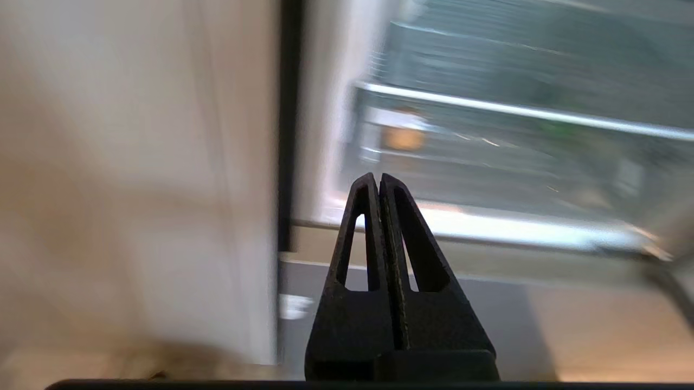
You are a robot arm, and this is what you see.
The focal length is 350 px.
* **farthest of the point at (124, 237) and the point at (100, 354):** The point at (100, 354).
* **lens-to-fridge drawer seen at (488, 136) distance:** 42.9 cm.
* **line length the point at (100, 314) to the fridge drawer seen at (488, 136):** 90.4 cm.
